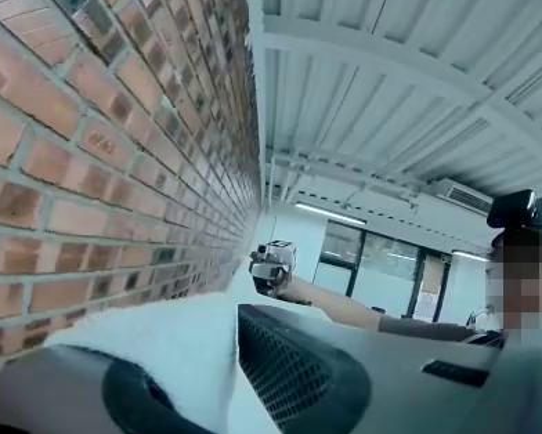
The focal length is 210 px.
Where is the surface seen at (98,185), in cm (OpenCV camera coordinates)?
(-25.7, -4.5, 24.6)

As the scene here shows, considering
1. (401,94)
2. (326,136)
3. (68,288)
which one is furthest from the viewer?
(326,136)

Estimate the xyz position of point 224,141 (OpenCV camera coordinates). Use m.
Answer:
(-0.180, -0.303, 0.786)

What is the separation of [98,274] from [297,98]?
183.7cm

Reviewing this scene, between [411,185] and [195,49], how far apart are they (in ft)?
8.301

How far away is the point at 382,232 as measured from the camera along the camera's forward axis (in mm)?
4323

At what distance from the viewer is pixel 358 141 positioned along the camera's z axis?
2.037 meters

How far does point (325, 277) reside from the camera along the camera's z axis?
4430mm

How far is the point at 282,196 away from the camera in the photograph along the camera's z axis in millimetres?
3826

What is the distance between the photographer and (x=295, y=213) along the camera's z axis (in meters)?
4.273

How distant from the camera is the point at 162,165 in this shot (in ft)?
1.333

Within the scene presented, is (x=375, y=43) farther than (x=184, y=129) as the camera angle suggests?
Yes

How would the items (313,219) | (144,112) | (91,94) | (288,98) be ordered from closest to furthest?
1. (91,94)
2. (144,112)
3. (288,98)
4. (313,219)

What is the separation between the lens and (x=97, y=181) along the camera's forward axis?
0.791ft

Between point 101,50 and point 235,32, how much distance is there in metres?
0.567

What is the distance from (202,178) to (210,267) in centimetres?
66.7

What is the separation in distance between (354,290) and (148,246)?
4683 mm

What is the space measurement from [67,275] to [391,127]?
7.205ft

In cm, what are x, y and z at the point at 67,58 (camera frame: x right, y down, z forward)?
(-22.2, -18.2, 12.7)

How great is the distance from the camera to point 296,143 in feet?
7.762

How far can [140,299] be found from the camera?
1.477 ft

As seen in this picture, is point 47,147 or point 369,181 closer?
point 47,147

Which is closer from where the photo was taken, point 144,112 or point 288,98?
point 144,112
